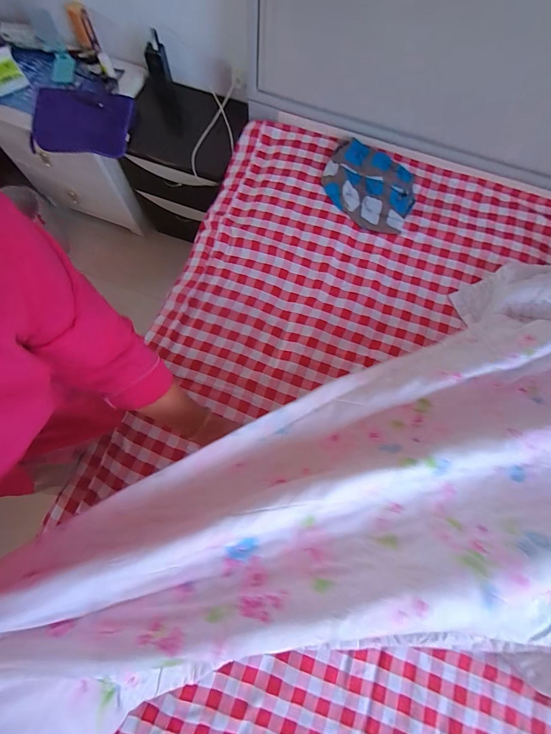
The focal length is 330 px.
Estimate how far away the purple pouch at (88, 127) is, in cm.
102.0
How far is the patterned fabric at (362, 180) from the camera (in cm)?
90.1
